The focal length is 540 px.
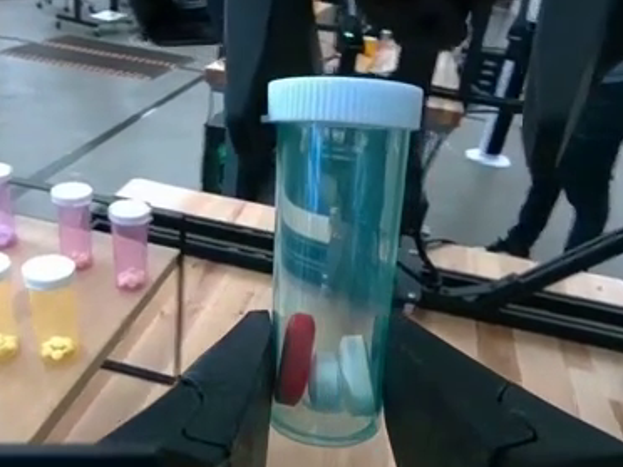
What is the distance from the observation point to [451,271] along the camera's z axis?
70.2 cm

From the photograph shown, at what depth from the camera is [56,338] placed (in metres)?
0.308

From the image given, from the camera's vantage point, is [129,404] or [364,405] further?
[129,404]

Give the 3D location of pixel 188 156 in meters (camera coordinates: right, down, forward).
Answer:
(-0.683, -0.425, 2.976)

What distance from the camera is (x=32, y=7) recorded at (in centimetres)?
525.2

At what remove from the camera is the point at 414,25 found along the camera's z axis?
0.547ft

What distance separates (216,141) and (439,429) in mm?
2020

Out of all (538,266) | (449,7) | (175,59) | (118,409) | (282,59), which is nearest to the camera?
(282,59)

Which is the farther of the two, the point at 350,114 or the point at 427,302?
the point at 427,302

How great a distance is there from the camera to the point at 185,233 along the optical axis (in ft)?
2.353

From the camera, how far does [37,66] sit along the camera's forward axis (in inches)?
157.65

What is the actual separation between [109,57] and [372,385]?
4906 millimetres

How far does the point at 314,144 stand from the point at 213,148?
2.016 m

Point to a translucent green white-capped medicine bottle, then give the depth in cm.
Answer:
(332,258), 9.2 cm

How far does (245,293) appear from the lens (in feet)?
2.096

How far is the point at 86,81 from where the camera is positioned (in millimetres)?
3851

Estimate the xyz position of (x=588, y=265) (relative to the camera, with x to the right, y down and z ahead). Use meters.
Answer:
(0.296, 0.034, 0.592)
